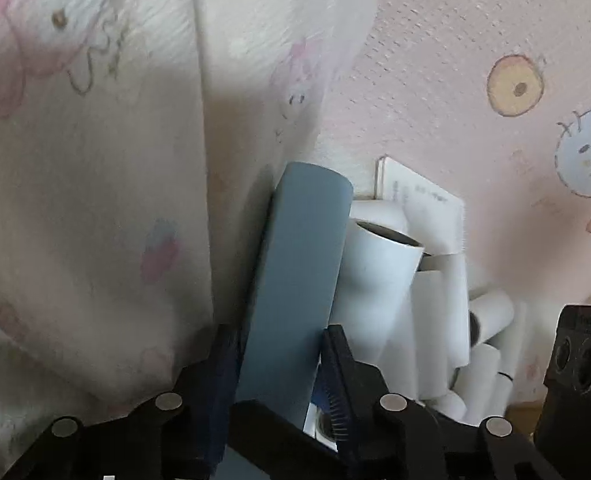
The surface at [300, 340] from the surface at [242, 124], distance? Roughly 7.7 centimetres in a straight line.
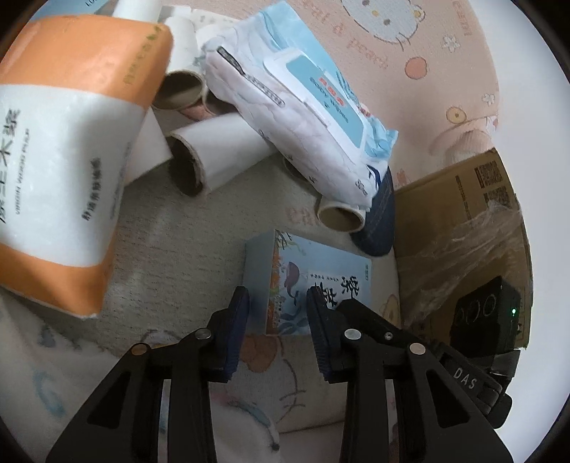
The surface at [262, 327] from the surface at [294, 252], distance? Roughly 4.8 centimetres in a straight line.
